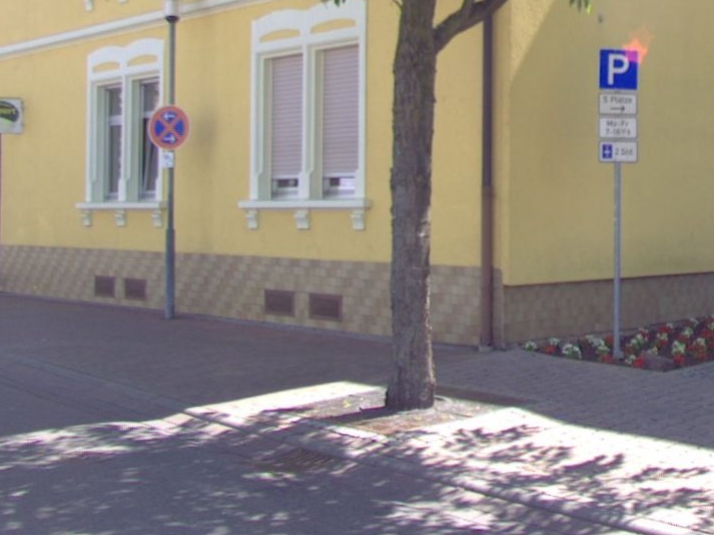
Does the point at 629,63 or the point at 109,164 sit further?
the point at 109,164

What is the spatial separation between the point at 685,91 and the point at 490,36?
335 centimetres

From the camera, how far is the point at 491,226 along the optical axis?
1022 centimetres

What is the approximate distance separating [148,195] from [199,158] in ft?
6.99

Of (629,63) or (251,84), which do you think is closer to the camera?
(629,63)

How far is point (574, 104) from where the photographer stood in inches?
418

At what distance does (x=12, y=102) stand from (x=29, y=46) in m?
1.01

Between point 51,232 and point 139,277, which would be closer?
point 139,277

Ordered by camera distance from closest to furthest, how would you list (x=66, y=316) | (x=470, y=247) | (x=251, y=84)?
(x=470, y=247) < (x=251, y=84) < (x=66, y=316)

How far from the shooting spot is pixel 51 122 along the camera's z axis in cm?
1773

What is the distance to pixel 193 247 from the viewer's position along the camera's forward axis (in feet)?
47.9

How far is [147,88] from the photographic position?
16158 mm

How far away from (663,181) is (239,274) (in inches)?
223

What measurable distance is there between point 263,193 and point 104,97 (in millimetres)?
4675

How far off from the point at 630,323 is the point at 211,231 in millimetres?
5926

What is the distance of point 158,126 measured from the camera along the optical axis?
14.1 m

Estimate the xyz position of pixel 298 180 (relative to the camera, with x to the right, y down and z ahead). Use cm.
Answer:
(-72, -110, 1313)

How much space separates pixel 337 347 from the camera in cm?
1050

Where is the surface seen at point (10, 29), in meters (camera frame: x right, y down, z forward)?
(-6.00, -4.14, 18.87)

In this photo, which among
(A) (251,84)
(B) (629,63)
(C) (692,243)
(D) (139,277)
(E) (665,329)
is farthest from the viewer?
(D) (139,277)

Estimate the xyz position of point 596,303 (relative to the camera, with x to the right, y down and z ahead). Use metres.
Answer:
(2.72, 0.42, 11.12)

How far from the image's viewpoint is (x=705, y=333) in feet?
35.5

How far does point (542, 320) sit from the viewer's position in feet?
34.7
